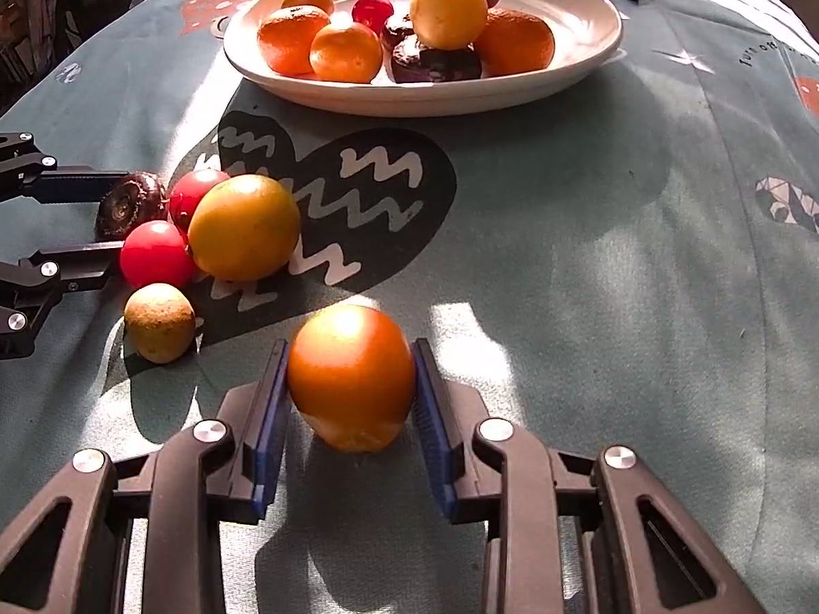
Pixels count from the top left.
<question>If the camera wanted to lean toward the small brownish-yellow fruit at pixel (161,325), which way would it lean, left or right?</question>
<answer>left</answer>
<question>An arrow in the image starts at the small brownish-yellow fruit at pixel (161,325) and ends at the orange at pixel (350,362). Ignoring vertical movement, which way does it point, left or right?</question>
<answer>right</answer>
